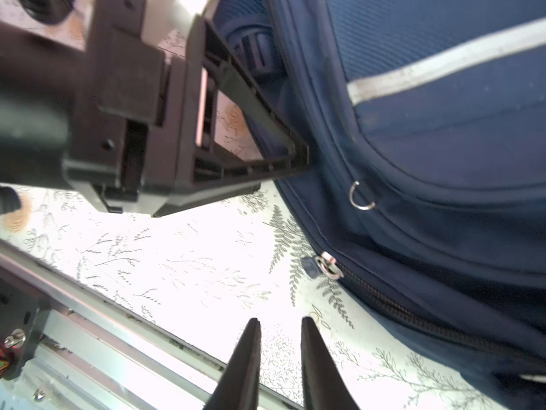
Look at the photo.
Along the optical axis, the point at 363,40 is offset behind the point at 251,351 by 20 millimetres.
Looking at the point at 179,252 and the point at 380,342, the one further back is the point at 179,252.
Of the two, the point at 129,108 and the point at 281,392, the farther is the point at 281,392.
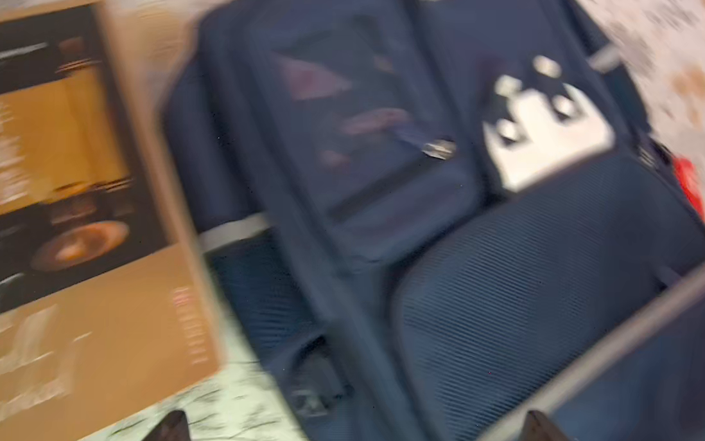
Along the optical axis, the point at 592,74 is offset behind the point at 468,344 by 112 millimetres.
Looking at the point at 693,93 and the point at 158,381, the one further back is the point at 693,93.
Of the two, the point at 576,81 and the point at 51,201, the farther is the point at 576,81.
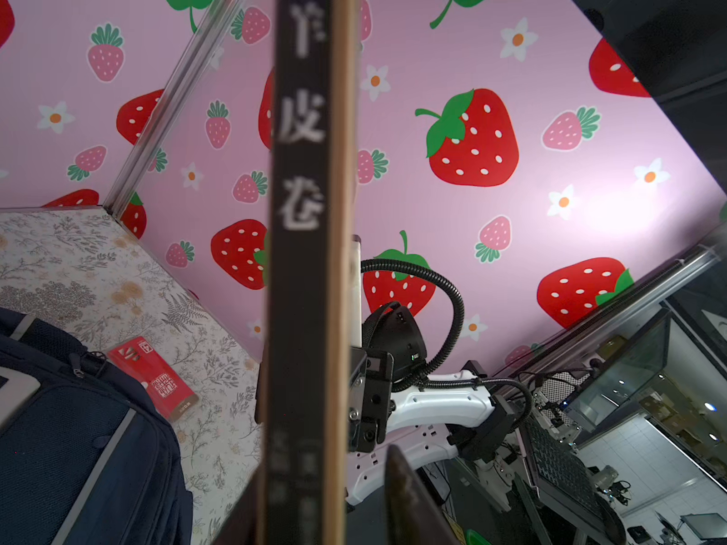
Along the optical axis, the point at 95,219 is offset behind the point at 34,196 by 98 millimetres.
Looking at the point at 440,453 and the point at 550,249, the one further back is the point at 550,249.
